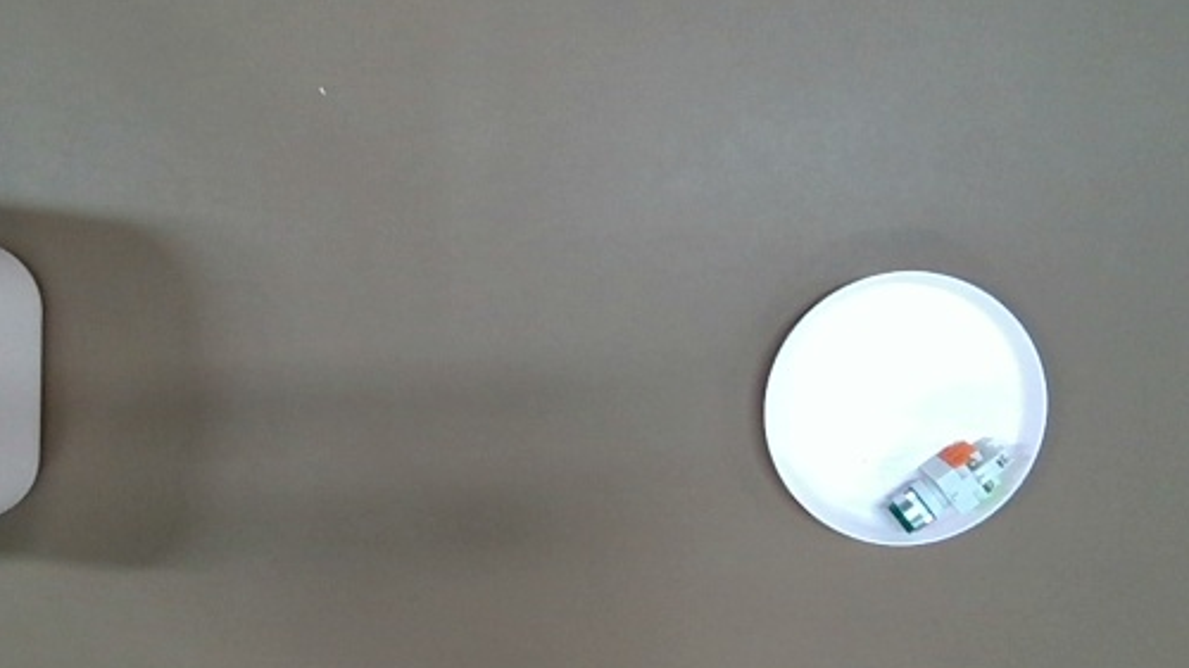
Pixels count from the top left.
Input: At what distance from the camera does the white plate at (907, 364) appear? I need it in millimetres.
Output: That's 615 millimetres.
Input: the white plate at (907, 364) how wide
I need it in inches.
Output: 7.2 inches wide.
